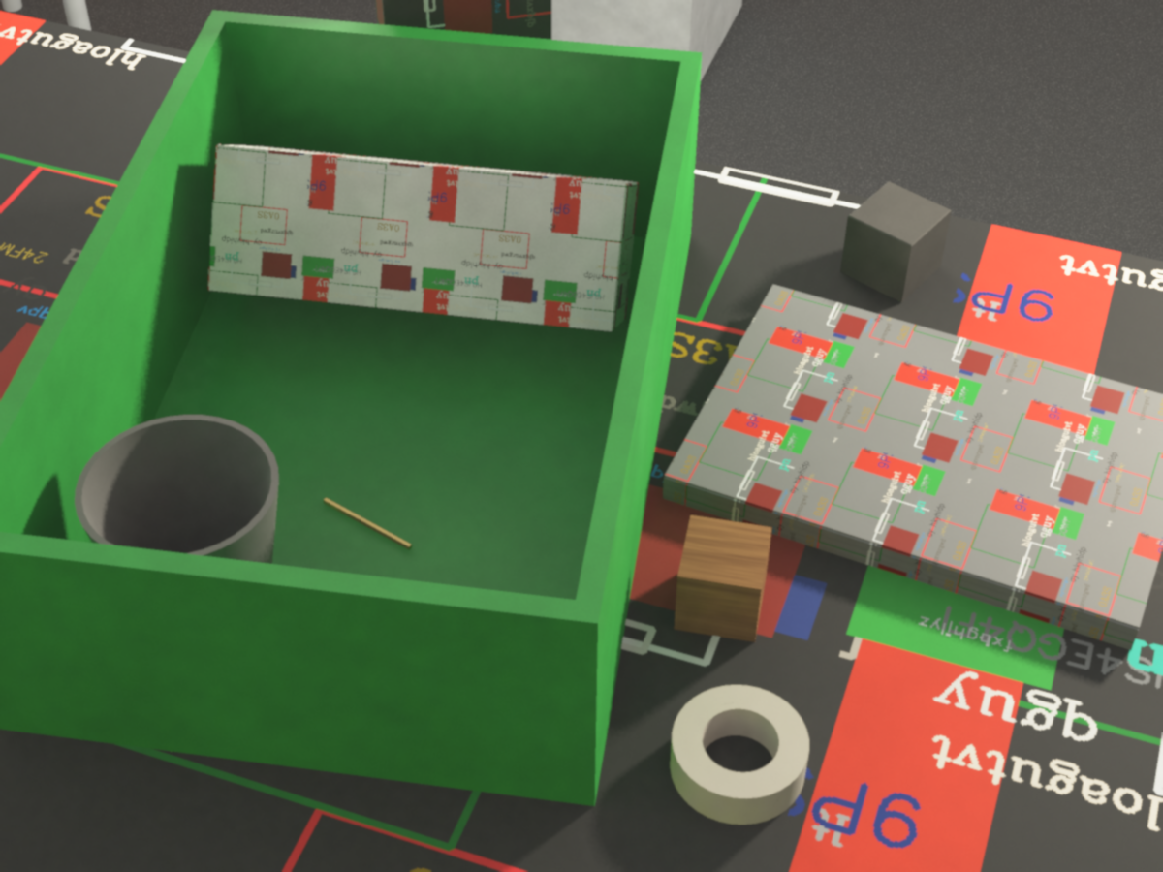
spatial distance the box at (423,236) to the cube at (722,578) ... 238 millimetres
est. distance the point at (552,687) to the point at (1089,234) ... 1856 millimetres
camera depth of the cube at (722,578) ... 785 millimetres
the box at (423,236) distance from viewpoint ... 891 millimetres
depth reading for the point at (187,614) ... 694 millimetres
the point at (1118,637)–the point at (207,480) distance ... 414 millimetres
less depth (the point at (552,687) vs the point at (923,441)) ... The point at (552,687)
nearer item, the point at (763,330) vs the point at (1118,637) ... The point at (1118,637)
